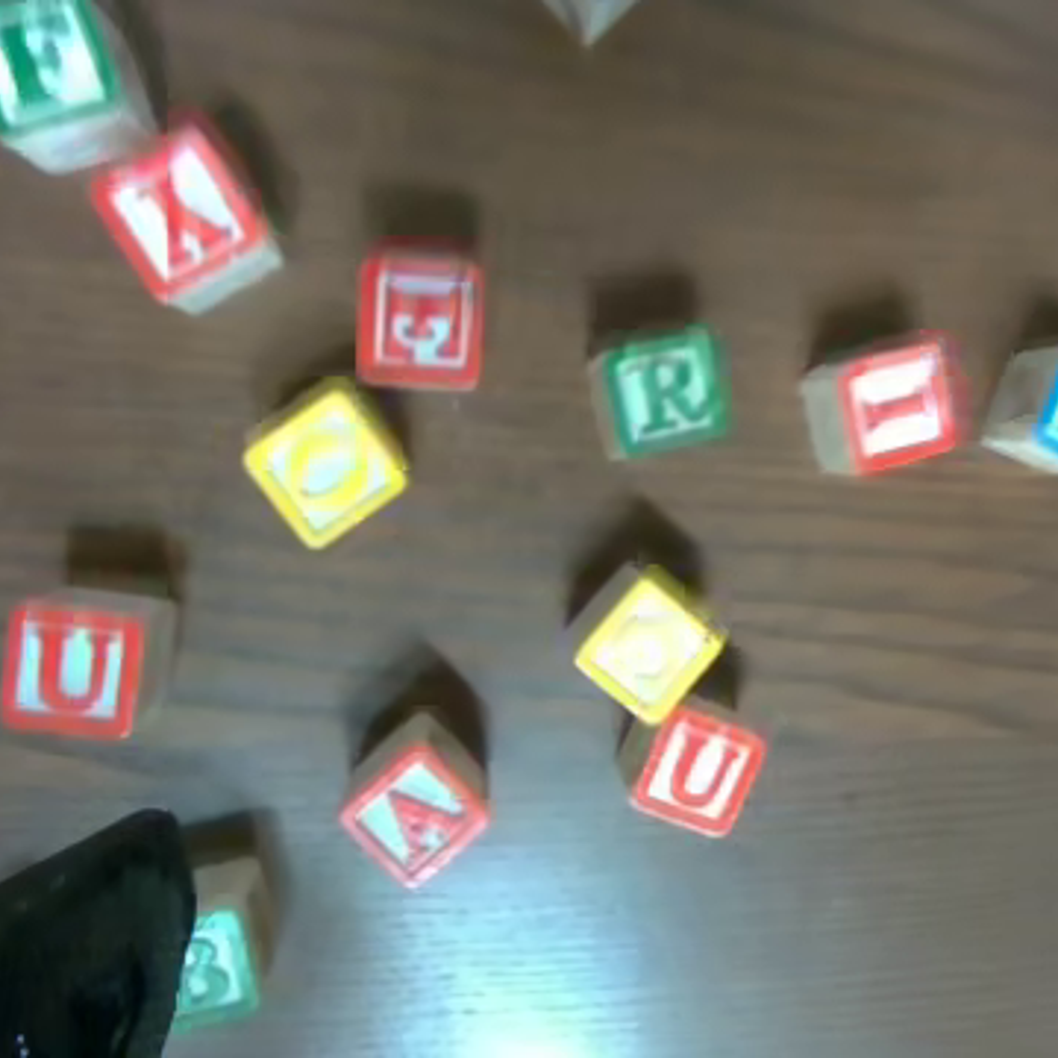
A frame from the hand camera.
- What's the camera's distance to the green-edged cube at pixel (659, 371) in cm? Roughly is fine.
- 25 centimetres
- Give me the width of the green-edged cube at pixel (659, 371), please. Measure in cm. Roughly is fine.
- 4 centimetres
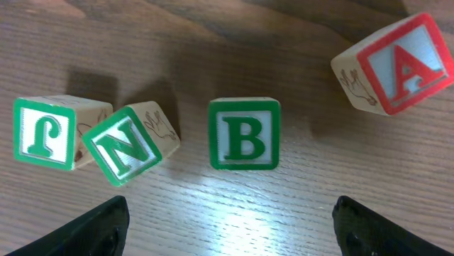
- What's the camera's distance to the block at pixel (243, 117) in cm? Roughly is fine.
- 10 centimetres
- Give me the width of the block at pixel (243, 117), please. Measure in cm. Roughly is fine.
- 3 centimetres
